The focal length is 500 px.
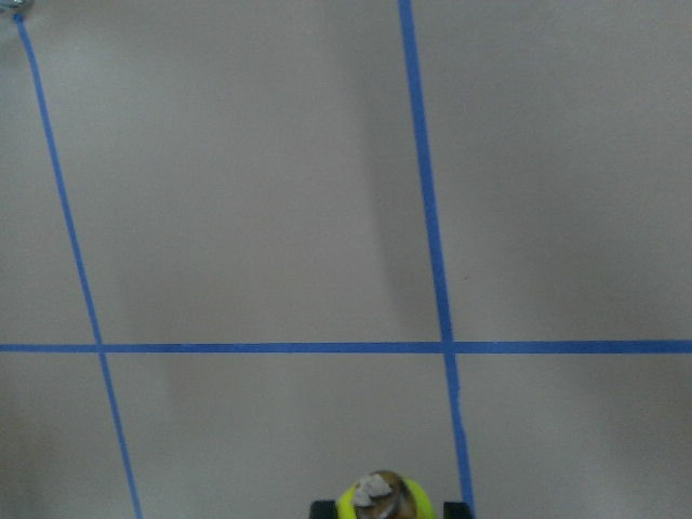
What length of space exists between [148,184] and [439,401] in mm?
342

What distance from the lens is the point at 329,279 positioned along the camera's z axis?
1.429ft

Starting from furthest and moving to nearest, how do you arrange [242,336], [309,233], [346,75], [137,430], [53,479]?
[53,479] > [137,430] > [242,336] > [309,233] > [346,75]

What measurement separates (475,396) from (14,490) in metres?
0.655

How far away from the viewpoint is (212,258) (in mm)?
479

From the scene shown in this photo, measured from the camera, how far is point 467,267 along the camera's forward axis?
1.272ft

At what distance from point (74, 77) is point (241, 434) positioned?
399mm

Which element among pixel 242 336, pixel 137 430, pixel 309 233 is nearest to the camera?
pixel 309 233

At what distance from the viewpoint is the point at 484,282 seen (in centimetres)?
38.5

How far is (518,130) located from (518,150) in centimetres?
1.4

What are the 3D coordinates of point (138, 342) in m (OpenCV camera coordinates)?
(-0.223, 0.091, 0.536)

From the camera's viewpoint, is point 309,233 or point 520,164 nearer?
point 520,164

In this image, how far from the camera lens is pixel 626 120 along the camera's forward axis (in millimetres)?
330

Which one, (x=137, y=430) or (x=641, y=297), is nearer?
(x=641, y=297)

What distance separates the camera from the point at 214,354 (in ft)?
1.639

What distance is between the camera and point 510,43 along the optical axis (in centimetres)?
34.8

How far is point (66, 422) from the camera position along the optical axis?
1.994 ft

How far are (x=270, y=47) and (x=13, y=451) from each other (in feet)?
2.062

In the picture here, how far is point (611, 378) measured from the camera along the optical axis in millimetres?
363

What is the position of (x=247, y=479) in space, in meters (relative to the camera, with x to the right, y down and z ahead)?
(-0.102, 0.229, 0.514)

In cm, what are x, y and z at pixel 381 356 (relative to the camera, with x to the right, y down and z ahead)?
(3.0, 8.5, 43.0)

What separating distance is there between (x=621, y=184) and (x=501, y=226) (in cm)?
8.3

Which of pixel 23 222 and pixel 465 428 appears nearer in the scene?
pixel 465 428
